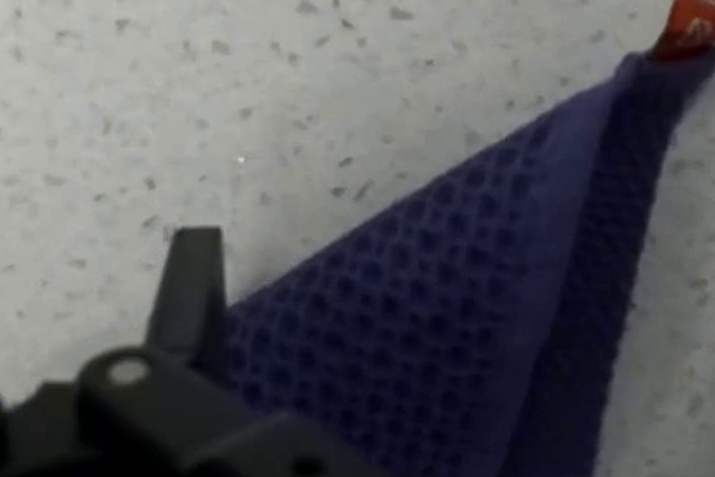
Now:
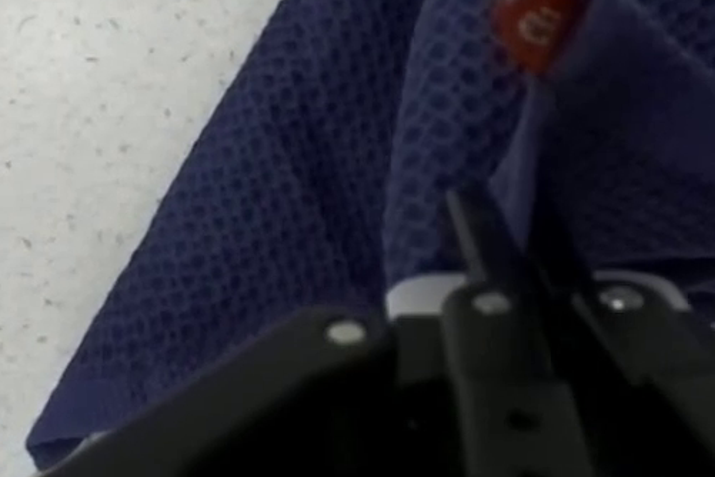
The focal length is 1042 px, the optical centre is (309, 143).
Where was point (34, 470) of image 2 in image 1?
out of view
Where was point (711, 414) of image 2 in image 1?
on the gripper
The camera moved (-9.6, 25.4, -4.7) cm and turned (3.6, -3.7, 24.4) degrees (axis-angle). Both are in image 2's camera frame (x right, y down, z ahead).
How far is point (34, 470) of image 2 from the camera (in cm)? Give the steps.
In image 1: out of view, so can't triangulate
Estimated depth: about 31.3 cm
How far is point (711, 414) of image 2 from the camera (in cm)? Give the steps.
In image 1: it moves with the camera, so can't triangulate
Estimated depth: about 9.6 cm
